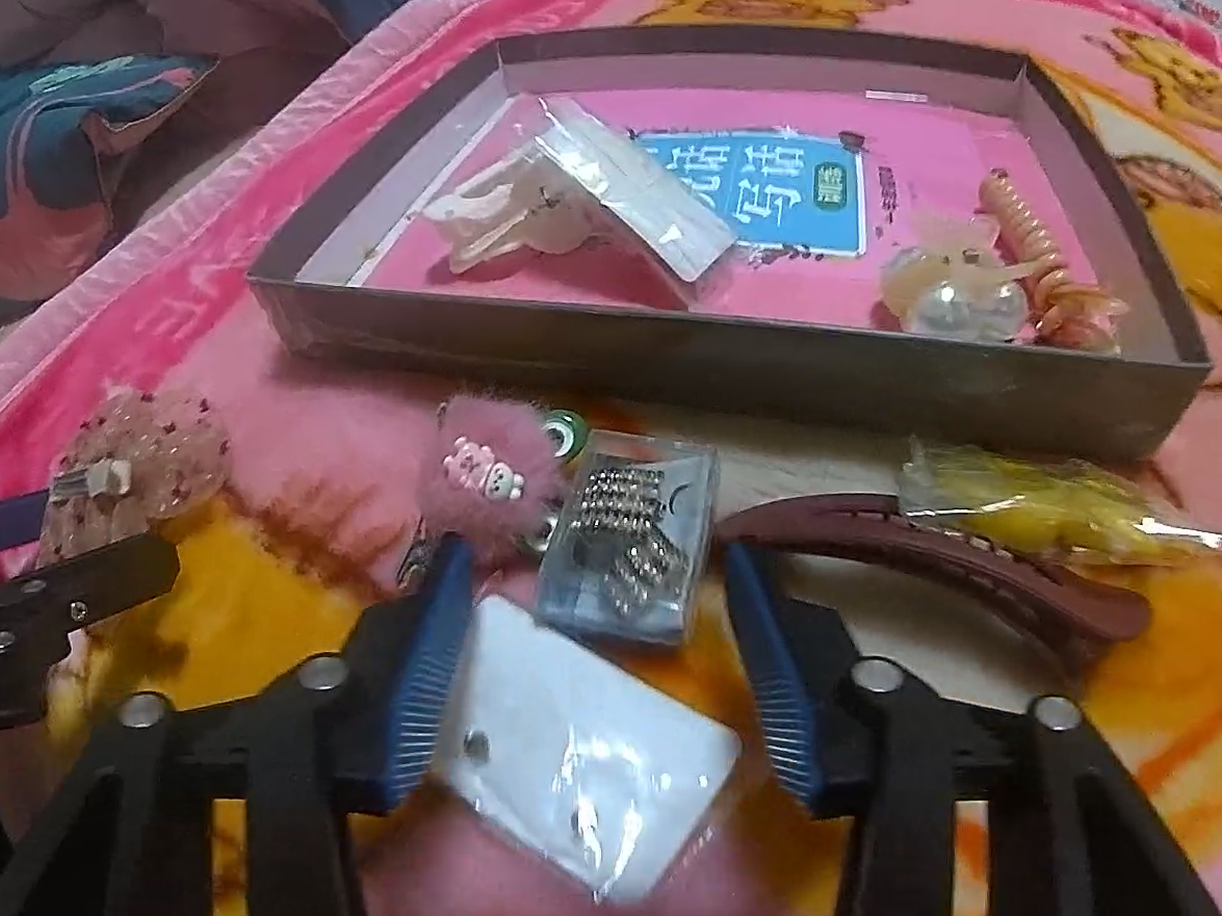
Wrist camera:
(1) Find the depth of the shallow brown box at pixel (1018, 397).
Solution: Roughly 13.4 cm.
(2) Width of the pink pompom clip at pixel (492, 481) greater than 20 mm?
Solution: Yes.
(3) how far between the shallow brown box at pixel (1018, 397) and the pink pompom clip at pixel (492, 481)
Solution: Roughly 12.9 cm.
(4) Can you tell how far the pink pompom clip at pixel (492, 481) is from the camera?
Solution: Roughly 13.8 cm.
